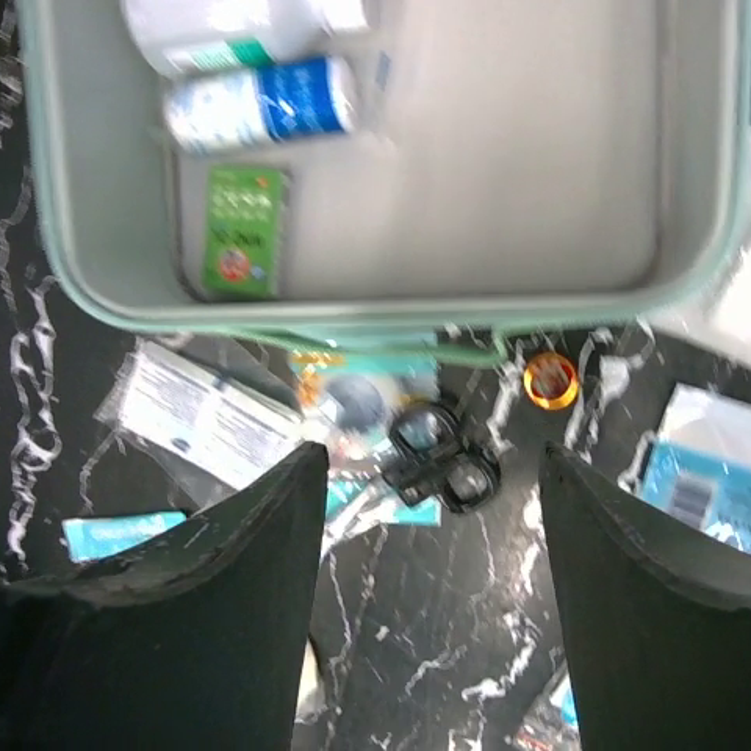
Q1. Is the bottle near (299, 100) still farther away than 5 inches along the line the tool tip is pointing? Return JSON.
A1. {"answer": true}

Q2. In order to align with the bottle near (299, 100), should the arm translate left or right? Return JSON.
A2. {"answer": "left"}

